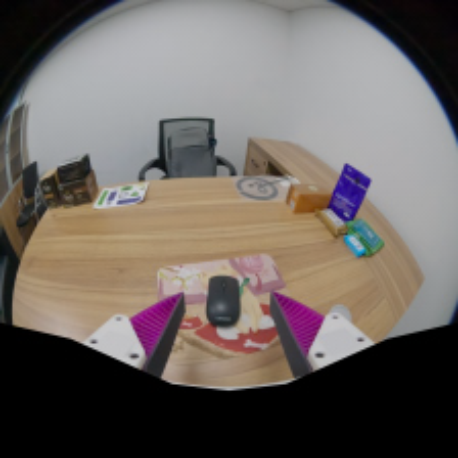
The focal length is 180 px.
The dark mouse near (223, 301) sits 28.6 centimetres from the camera.
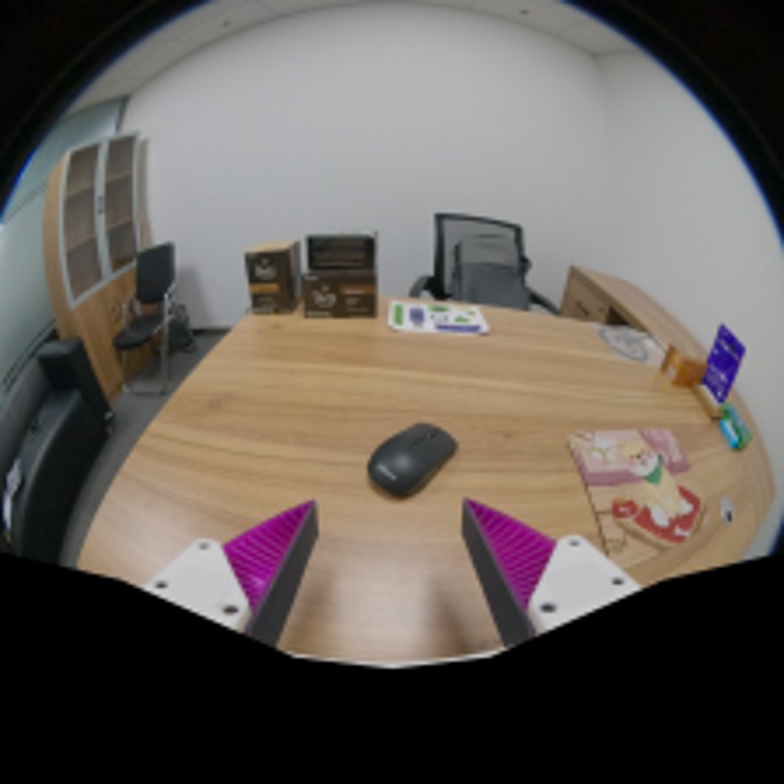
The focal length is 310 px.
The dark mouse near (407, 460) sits 29.6 centimetres from the camera.
